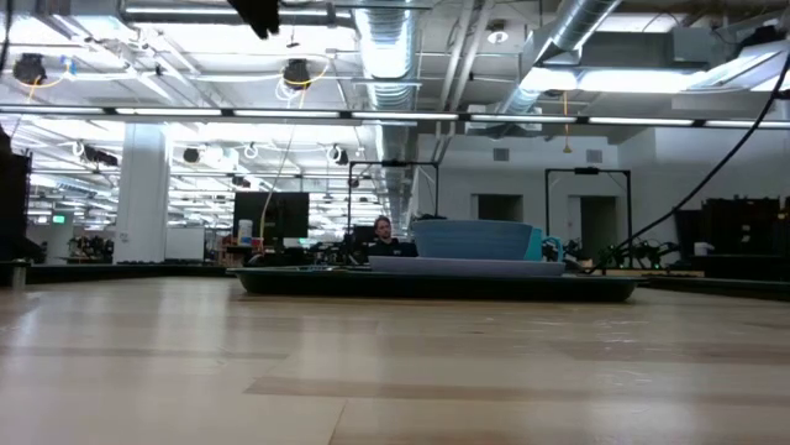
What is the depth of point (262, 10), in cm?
50.8
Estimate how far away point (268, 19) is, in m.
0.518
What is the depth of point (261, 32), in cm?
54.8
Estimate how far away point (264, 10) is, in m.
0.511
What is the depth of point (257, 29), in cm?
54.4
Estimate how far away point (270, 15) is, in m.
0.519
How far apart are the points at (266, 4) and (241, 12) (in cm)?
4.7
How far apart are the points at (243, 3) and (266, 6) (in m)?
0.045
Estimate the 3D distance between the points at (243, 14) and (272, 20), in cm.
4.4
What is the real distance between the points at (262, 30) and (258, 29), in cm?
0.5
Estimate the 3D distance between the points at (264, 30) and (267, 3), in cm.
4.7
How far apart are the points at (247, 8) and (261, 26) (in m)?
0.026
